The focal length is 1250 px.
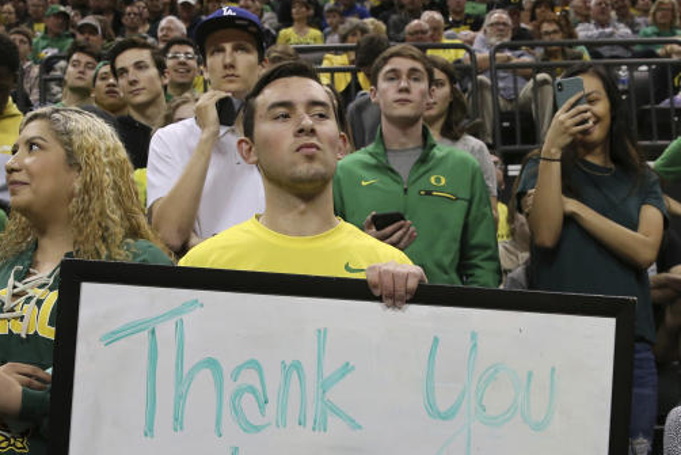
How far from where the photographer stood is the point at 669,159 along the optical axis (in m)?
6.34

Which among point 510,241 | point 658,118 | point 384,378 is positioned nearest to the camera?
point 384,378

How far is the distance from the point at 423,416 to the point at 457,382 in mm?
109

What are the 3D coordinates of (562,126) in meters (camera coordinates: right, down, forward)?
(0.83, -0.37, 4.72)

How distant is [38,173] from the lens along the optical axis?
3.42 meters

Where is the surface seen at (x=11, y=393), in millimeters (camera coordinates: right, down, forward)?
(-792, 398, 2961)

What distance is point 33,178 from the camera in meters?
3.42

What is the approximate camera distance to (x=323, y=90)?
3.38 metres

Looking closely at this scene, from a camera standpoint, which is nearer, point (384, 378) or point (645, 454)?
point (384, 378)

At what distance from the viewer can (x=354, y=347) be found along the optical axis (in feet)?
9.11

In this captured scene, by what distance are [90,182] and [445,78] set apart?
3.28 meters

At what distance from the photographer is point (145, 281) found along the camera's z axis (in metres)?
2.70

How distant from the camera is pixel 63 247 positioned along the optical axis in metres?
3.43

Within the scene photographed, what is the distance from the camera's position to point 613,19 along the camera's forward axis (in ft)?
45.2

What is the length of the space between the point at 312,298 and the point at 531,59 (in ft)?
29.0

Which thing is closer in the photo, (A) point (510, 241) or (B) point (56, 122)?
(B) point (56, 122)

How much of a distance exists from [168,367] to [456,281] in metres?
2.16

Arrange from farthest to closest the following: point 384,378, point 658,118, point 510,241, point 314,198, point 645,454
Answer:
point 658,118 > point 510,241 > point 645,454 > point 314,198 > point 384,378

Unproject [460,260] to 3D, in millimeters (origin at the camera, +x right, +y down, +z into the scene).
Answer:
(462, 126, 4822)

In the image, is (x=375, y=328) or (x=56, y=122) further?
(x=56, y=122)

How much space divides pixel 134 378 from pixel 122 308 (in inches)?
6.0

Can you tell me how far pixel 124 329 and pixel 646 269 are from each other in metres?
2.86

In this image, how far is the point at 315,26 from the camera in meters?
16.9
